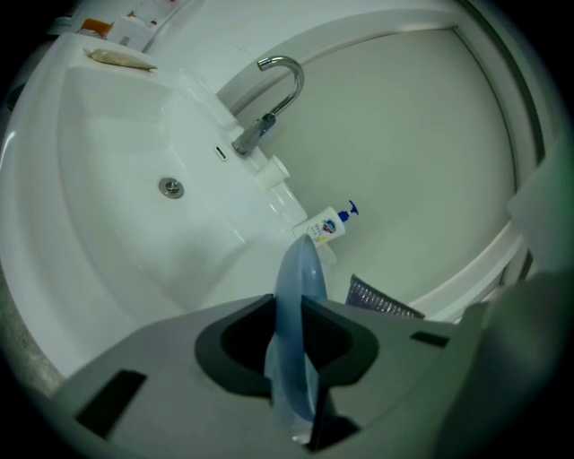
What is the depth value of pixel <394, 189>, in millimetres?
493 millimetres
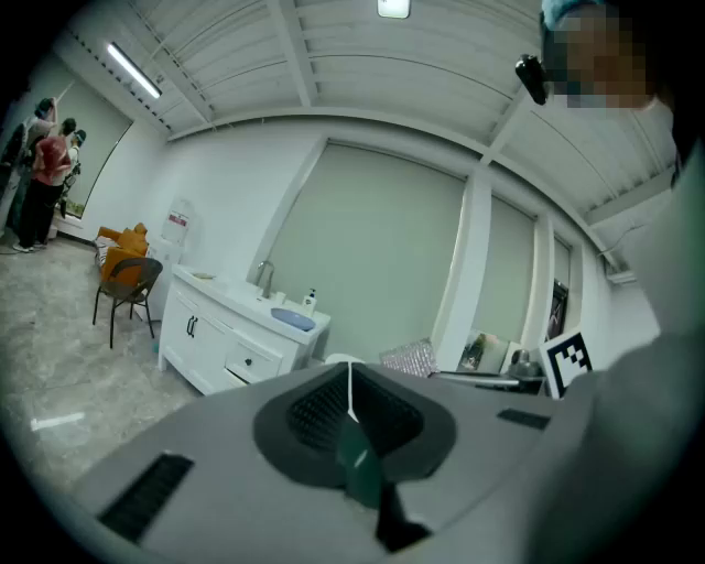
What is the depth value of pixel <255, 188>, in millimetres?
1367 millimetres
